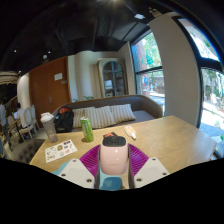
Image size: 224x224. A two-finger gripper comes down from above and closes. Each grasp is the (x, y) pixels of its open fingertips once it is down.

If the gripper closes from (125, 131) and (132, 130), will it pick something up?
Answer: No

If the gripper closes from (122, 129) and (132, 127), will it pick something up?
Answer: No

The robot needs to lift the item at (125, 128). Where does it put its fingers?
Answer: [[124, 134], [136, 131]]

